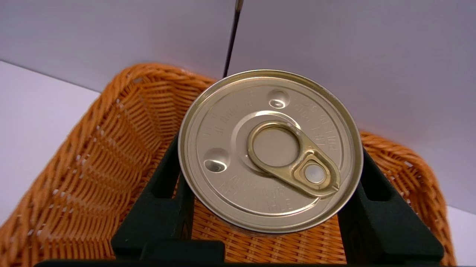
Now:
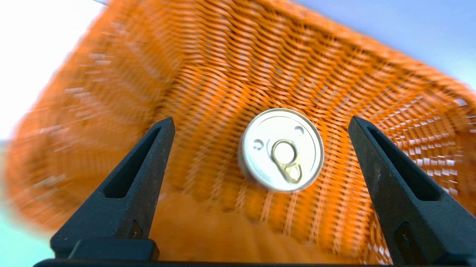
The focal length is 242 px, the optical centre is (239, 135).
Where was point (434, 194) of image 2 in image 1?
on the gripper
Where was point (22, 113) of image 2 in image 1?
[10, 204]
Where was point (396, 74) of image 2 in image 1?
hidden
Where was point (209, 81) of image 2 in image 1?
hidden
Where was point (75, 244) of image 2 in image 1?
on the gripper
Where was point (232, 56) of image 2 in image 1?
hidden
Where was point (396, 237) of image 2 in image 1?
on the gripper
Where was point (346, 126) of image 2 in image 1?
hidden
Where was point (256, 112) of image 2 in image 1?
hidden
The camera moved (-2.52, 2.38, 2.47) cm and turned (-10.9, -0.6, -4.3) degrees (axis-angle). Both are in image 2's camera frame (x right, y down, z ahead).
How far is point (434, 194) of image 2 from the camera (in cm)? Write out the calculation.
Match in image 1: it moves with the camera, so can't triangulate
Depth: about 7.7 cm
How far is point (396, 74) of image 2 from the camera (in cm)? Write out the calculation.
Match in image 1: hidden, so can't triangulate
Depth: about 19.6 cm
